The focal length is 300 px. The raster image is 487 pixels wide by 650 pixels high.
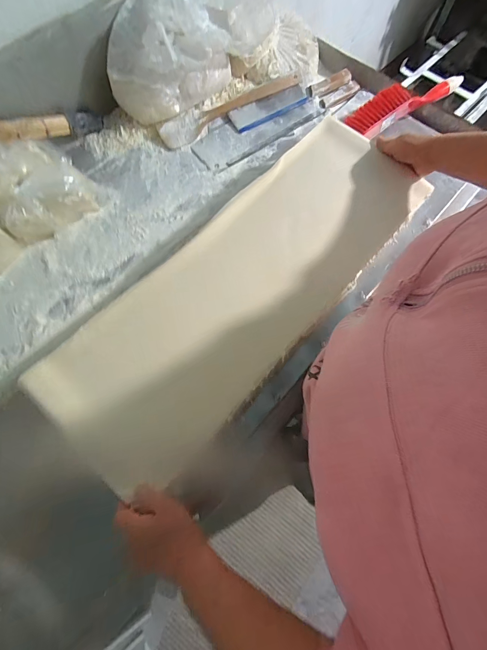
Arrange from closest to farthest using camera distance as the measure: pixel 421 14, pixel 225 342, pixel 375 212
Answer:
1. pixel 225 342
2. pixel 375 212
3. pixel 421 14

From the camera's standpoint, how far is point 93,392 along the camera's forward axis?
43.0cm

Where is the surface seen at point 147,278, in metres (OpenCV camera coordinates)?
(-0.155, -0.076, 0.503)

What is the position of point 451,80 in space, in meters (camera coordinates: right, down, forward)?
(0.496, -0.581, 0.683)

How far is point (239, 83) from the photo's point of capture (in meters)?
0.798

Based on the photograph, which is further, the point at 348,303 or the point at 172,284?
the point at 348,303

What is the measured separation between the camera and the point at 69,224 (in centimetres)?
65.7

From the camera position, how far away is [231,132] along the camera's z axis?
751mm

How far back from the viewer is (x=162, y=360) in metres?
0.466

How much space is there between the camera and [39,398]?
1.450 feet

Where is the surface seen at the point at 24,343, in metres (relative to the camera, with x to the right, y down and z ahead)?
(-0.407, 0.034, 0.587)

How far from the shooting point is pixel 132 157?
0.730 m

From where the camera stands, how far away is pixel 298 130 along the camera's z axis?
0.764m

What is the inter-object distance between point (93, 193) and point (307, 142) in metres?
0.450

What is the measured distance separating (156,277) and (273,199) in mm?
256

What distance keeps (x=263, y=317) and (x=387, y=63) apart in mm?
2524

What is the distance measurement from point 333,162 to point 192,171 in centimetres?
33.4

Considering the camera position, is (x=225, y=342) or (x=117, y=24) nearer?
(x=225, y=342)

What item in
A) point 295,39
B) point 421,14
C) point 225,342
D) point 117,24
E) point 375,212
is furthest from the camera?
point 421,14

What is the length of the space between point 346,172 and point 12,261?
0.693m

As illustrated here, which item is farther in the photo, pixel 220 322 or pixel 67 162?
pixel 67 162

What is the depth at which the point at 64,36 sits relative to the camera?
59.5 centimetres

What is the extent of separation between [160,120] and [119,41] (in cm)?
15.4
